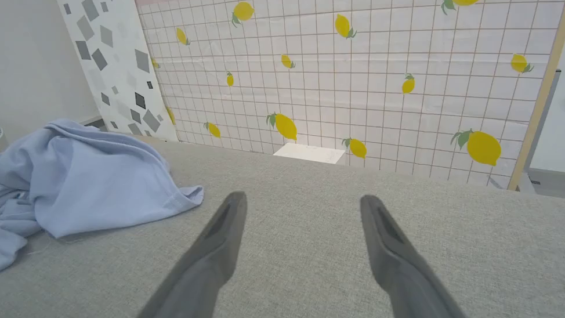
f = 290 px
Does the lemon-print grid panel at (356, 83) fall at a range of less than 1700 mm from the camera? Write 1 for yes and 0 for no.
Answer: 1
How far does pixel (2, 65) lie from the point of view of this shot? I need it in millimetres.
Answer: 1370 mm
The lemon-print grid panel at (356, 83) and pixel (485, 256): distance? I need it in millimetres.
Answer: 623 mm
Please determine how far apart pixel (336, 86) and pixel (82, 82) are. I need it in millimetres.
Answer: 1572 mm
Give me the range from the camera to pixel (82, 82). I need it in millimetres.
Answer: 1664 mm
Compare the depth of pixel (485, 256) and pixel (114, 83); which is closer to the camera?
Answer: pixel (485, 256)
What distance separates pixel (389, 157) from the camera? I need it in millimetres.
Answer: 803 mm
Give me the direct distance from pixel (114, 83) to pixel (417, 134). I need it in millimetres.
Answer: 1238 mm
